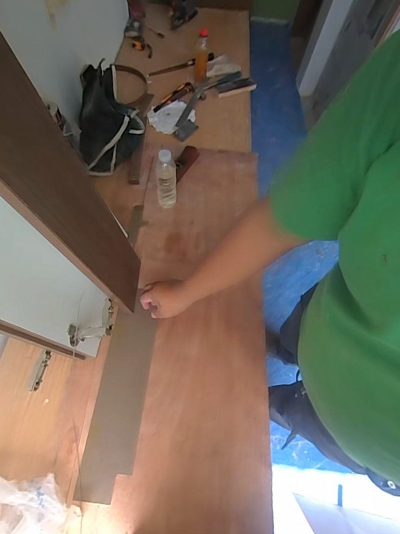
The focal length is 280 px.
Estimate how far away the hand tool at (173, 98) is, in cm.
109.7
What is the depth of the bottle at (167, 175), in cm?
79.1
